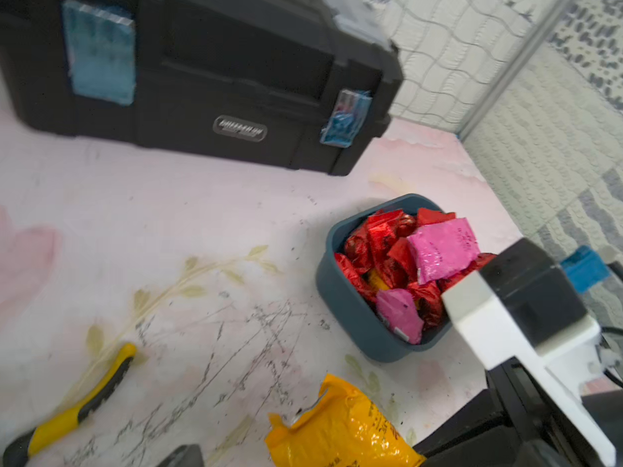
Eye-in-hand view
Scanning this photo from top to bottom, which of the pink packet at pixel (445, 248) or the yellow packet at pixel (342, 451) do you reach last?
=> the yellow packet
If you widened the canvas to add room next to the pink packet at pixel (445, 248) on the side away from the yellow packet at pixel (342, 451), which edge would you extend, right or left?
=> right
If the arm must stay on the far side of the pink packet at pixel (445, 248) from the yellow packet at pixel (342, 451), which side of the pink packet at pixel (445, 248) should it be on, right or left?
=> right
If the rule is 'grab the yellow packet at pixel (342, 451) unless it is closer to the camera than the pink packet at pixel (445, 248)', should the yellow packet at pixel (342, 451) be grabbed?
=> no
